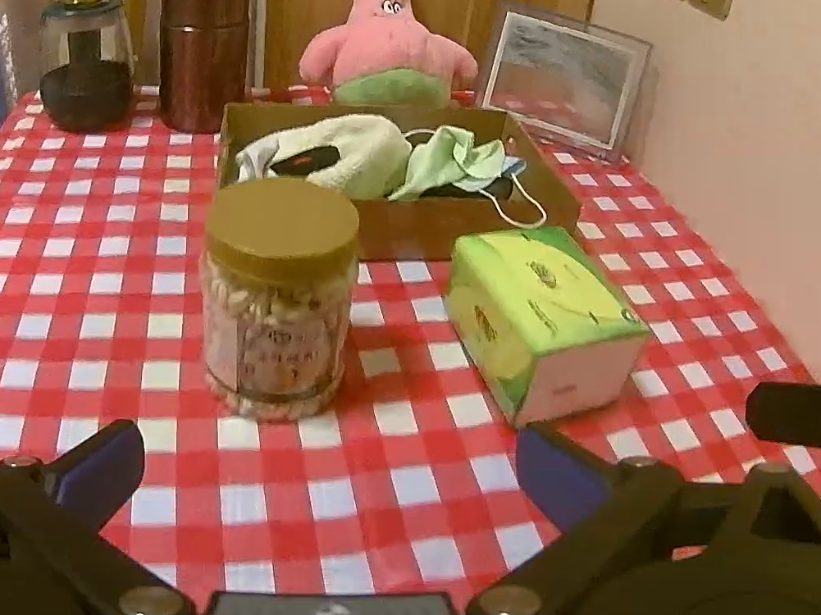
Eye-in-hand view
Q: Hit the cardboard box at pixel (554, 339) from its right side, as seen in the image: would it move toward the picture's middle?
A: yes
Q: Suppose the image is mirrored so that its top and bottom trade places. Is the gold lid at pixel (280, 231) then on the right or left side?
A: left
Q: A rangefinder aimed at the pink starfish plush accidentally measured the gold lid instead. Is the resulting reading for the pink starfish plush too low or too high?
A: too low
